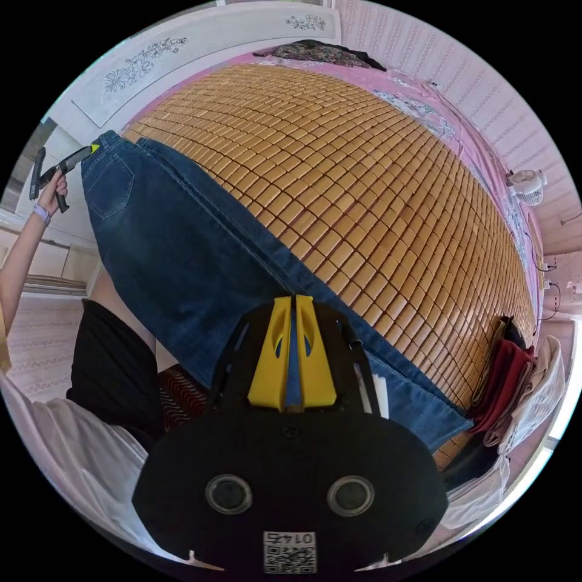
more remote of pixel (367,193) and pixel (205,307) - Pixel (367,193).
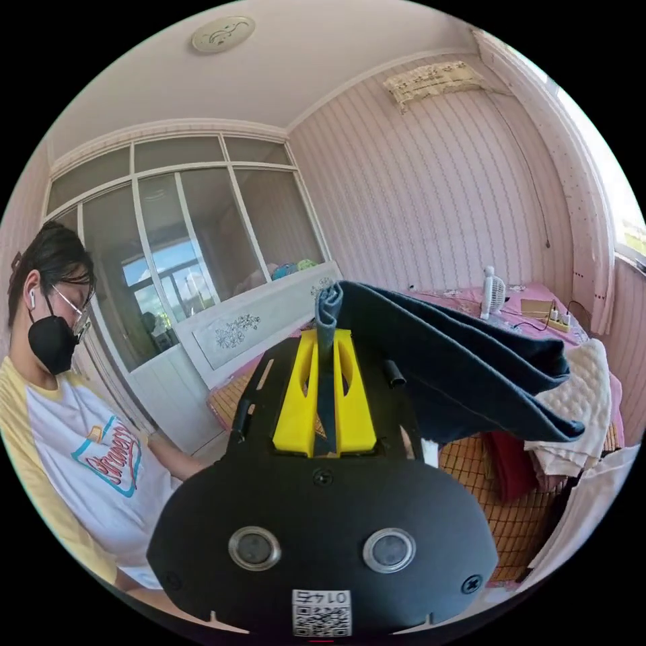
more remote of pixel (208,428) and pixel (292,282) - Pixel (292,282).
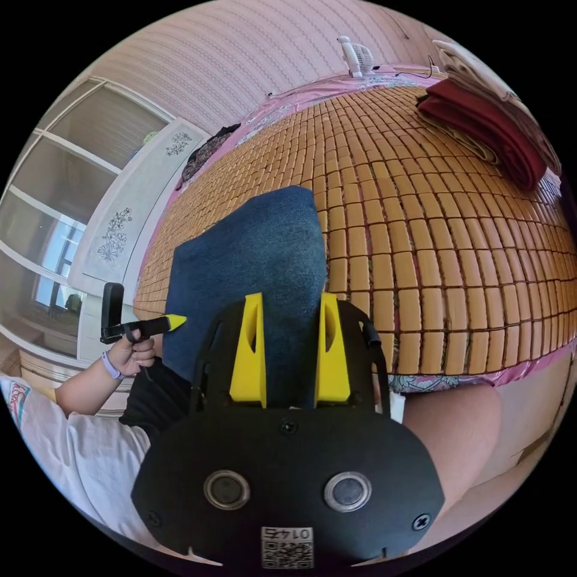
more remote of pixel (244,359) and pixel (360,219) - Pixel (360,219).
